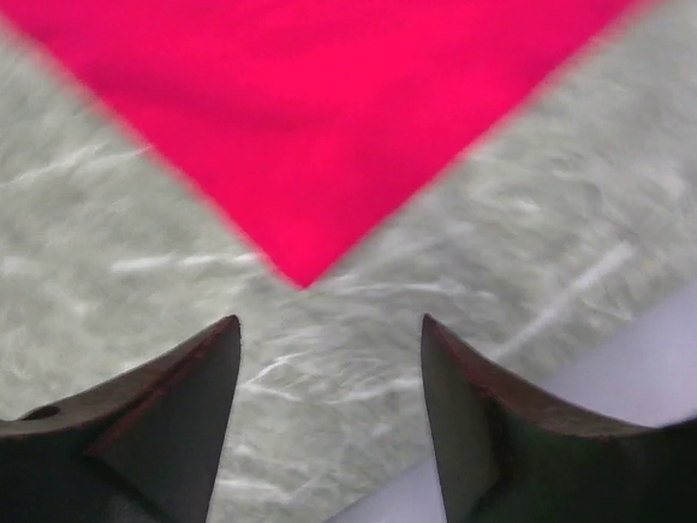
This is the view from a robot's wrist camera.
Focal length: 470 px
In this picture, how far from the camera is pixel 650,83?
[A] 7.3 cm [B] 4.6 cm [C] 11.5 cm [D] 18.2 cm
[D] 18.2 cm
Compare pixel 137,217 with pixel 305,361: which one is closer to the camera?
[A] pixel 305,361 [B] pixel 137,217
[B] pixel 137,217
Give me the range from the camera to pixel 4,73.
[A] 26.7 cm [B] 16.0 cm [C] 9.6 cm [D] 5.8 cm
[B] 16.0 cm
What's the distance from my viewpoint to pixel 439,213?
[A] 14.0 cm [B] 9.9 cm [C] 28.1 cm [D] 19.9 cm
[D] 19.9 cm
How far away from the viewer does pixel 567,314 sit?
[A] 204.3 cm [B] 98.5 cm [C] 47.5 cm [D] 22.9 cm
[D] 22.9 cm
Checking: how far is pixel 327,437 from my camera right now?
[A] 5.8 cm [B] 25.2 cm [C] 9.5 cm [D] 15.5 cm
[B] 25.2 cm
